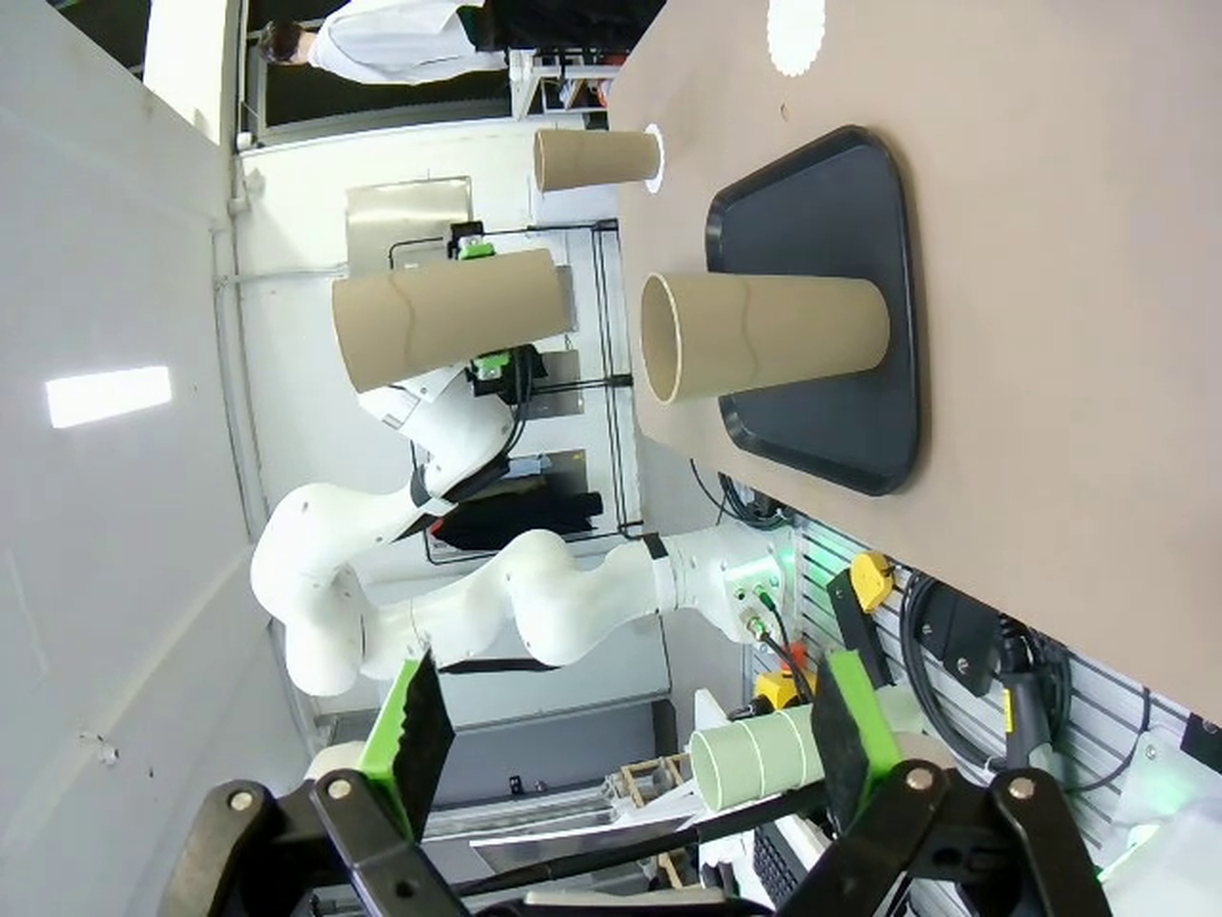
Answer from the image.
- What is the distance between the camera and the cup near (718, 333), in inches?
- 15.9 in
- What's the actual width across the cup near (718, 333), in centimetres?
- 7.2 cm
